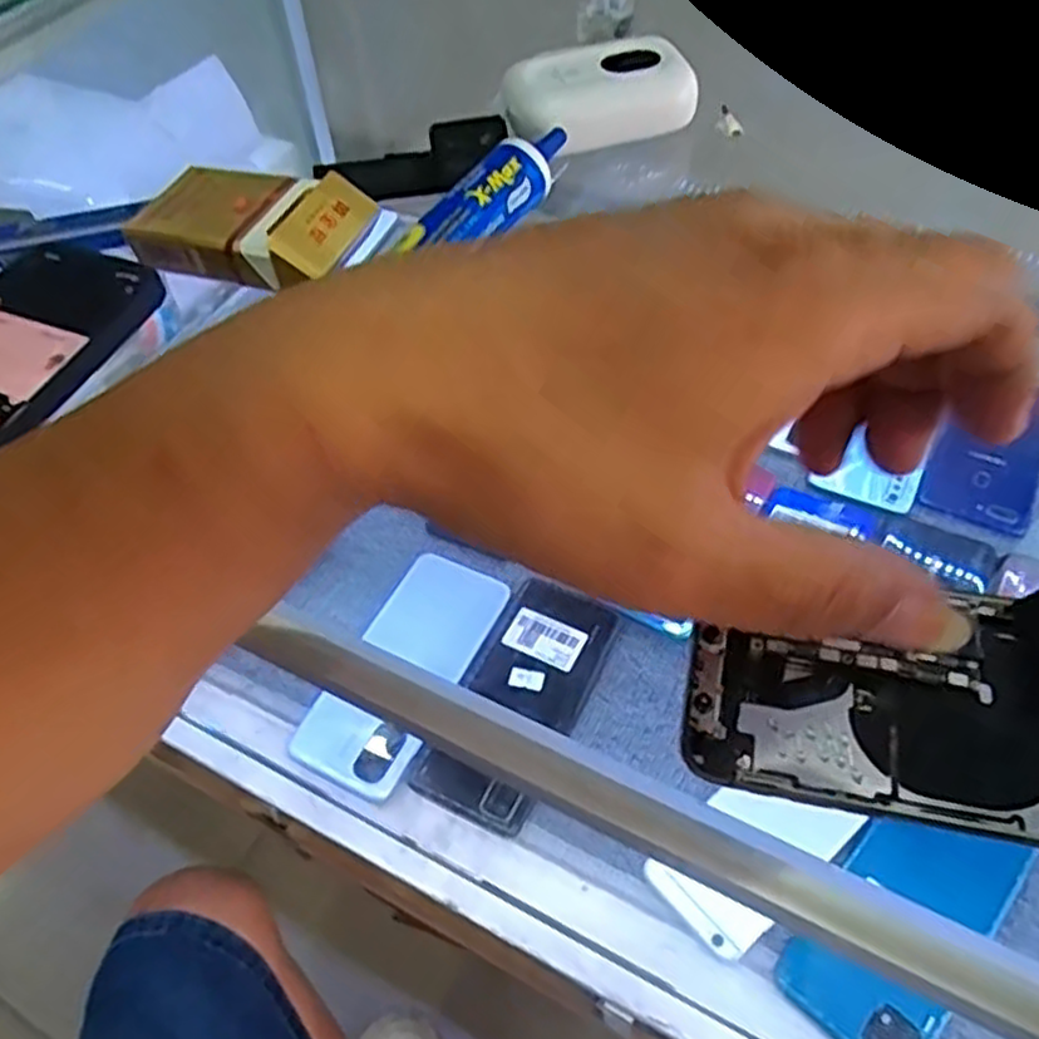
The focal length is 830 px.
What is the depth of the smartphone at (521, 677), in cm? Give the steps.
Opposite edges: (576, 593), (461, 814)
Physical size parallel to the image plane ≈ 15.7 cm
Size in pixels = √((576 − 461)² + (814 − 593)²) = 249 px
Depth = focal length × physical size ÷ size in pixels = 830 × 15.7 ÷ 249 = 52.3 cm
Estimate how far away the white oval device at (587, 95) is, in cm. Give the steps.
Opposite edges: (505, 115), (696, 74)
Physical size parallel to the image plane ≈ 9.4 cm
Size in pixels = √((696 − 505)² + (115 − 74)²) = 195 px
Depth = focal length × physical size ÷ size in pixels = 830 × 9.4 ÷ 195 = 40.0 cm
